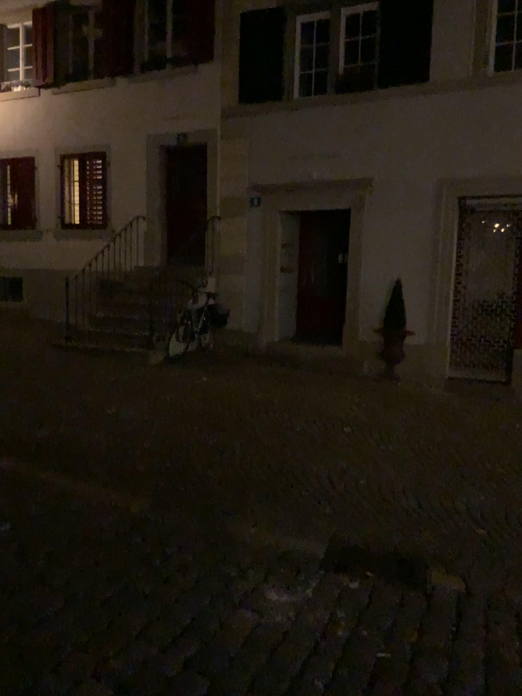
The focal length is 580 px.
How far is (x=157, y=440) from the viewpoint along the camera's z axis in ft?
16.3

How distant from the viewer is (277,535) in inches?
133

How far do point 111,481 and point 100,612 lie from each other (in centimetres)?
160

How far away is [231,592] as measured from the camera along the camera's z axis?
2693 mm

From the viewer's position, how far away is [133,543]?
3.07m

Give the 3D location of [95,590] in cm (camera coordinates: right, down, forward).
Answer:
(-73, 111, 257)

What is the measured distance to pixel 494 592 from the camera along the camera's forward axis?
9.78 ft

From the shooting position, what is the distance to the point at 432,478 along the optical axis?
4598mm

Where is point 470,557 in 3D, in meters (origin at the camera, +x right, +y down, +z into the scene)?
(1.22, 1.26, 3.36)

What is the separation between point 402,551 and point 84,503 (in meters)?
1.93

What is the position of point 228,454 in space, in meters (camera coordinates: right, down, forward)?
(-0.26, 0.94, 4.78)

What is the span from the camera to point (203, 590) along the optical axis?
106 inches

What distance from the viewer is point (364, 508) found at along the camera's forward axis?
393 cm

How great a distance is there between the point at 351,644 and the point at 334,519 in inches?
52.0

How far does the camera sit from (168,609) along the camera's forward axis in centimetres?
249
